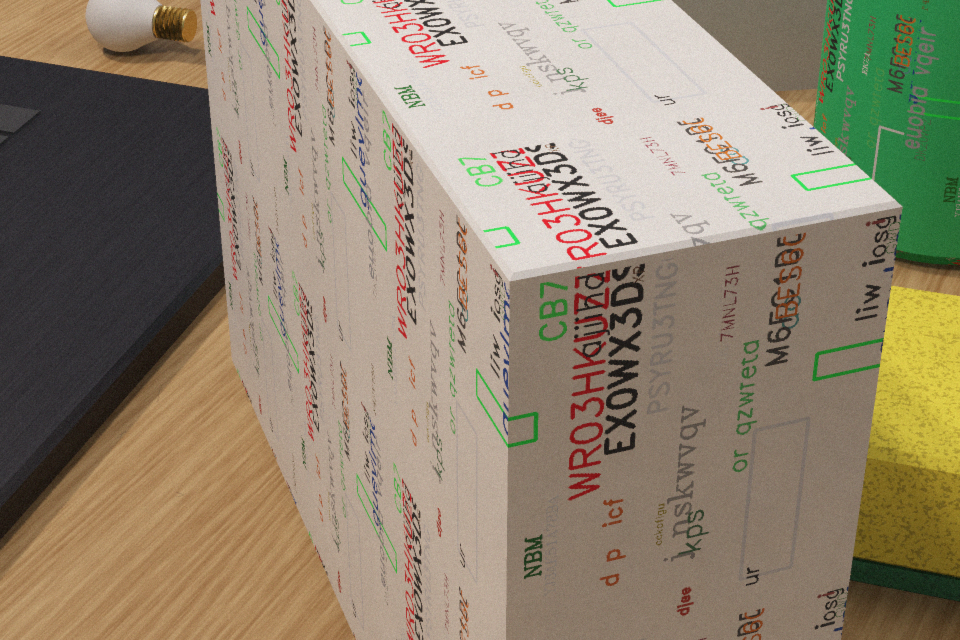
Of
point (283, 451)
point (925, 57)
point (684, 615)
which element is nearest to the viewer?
point (684, 615)

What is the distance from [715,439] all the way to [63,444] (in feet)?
0.717

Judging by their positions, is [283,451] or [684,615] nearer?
[684,615]

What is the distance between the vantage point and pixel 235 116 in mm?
424

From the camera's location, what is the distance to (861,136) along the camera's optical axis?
0.524m

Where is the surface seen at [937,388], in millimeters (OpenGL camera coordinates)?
(104, -15, -420)

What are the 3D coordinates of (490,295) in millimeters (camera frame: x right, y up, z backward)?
(1, 3, -262)

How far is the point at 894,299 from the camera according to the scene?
0.451 metres

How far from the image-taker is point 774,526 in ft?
0.969

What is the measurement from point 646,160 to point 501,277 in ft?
0.124

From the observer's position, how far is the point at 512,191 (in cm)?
27.2

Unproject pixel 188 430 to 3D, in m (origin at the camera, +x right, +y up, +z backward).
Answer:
(-0.074, -0.028, -0.470)

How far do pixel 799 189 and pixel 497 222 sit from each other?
4.5 cm

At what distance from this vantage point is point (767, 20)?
24.36 inches

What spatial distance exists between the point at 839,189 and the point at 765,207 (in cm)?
1.3

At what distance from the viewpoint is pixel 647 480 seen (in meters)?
0.281

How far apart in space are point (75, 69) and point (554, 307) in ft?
1.310

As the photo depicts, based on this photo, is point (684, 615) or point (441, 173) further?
point (684, 615)

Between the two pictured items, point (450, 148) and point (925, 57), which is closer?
point (450, 148)

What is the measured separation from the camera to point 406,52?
1.025ft

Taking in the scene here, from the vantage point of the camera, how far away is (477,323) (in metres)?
0.271

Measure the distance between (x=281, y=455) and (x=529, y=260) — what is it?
0.206 metres

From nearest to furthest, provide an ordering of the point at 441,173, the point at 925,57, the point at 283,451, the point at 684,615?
the point at 441,173 < the point at 684,615 < the point at 283,451 < the point at 925,57
